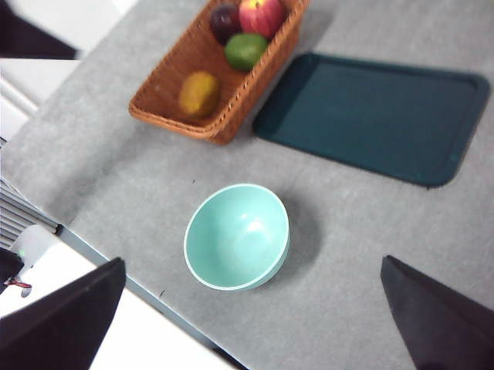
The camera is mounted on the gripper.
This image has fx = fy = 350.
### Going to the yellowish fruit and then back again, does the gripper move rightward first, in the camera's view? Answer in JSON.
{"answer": "no"}

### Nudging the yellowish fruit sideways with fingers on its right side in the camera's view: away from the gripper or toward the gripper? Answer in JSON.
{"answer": "away from the gripper"}

